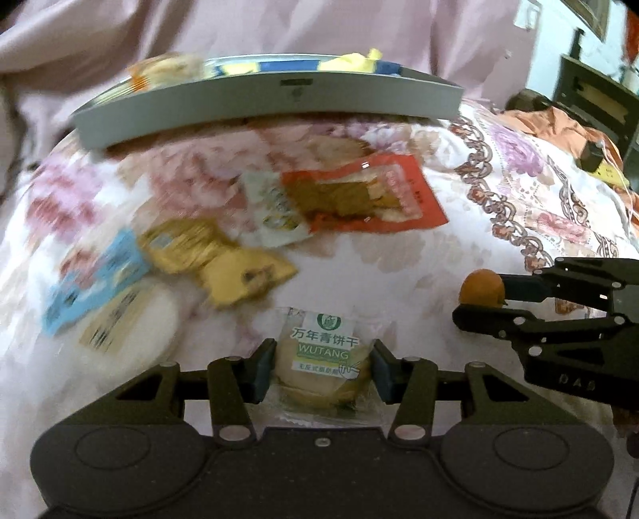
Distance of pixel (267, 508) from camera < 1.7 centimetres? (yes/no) No.
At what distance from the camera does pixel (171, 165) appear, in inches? 8.3 inches.
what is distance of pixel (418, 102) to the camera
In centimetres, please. 22.1 centimetres.
